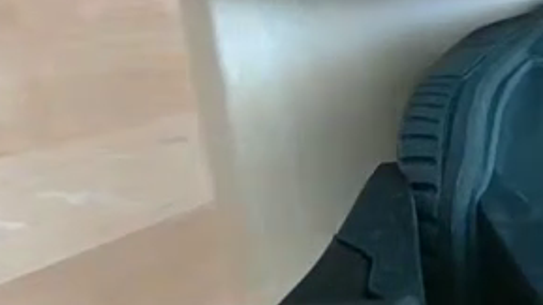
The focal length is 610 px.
**I'd like the distance from the camera to pixel (310, 179).**
~0.161 m

**What's the distance from my viewpoint to pixel (93, 89)?**
~0.272 m

**Say which is nearer to the lens: pixel (111, 130) or pixel (414, 224).**
pixel (414, 224)

**Is the distance from the camera to pixel (126, 93) smaller than the distance from the camera to pixel (463, 112)?**
no

**Tell me how far into the scene pixel (31, 132) sits, measured from the camera.**
~0.258 m

